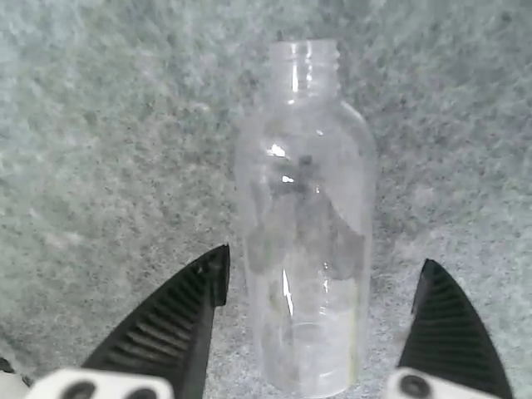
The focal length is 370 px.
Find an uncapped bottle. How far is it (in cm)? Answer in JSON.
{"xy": [303, 208], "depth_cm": 12.7}
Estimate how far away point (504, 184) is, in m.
0.14
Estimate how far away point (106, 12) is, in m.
0.12
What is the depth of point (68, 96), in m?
0.13
